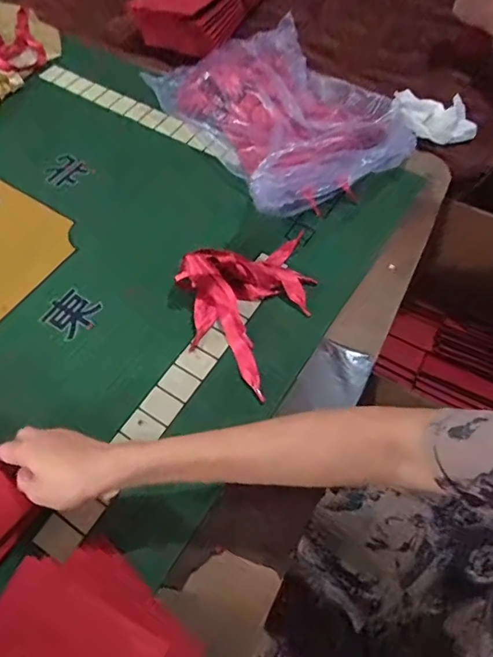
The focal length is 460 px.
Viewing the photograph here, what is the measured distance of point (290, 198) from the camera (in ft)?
1.768

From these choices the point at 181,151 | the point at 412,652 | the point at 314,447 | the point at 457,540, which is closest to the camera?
the point at 314,447

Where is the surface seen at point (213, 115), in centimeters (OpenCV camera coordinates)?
(-4.9, -31.7, 68.3)

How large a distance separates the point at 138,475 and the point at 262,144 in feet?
1.536

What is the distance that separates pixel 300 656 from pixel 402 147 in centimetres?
63.9

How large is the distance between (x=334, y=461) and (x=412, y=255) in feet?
1.222

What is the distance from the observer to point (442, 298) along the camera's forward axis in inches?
33.30

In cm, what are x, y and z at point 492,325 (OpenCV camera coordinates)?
(43.8, -0.6, 82.0)

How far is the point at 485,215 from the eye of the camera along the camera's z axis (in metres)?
0.736

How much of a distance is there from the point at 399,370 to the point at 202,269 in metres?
0.425

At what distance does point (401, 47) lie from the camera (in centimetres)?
71.2

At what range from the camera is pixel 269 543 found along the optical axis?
0.575m

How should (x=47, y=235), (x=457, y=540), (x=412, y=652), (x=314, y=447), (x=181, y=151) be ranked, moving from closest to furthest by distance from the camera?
(x=314, y=447) → (x=412, y=652) → (x=457, y=540) → (x=47, y=235) → (x=181, y=151)

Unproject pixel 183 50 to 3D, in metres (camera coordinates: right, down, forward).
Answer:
(-0.104, -0.460, 0.762)

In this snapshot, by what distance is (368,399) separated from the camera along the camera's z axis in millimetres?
688

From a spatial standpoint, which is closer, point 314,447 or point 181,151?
point 314,447

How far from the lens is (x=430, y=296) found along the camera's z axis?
0.850m

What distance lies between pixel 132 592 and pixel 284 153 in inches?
18.44

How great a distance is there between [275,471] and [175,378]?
181 millimetres

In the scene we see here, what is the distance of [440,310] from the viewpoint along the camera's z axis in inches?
32.83

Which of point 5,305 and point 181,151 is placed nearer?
point 5,305

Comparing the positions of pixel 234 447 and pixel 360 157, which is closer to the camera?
pixel 234 447

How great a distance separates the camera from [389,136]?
0.634 metres
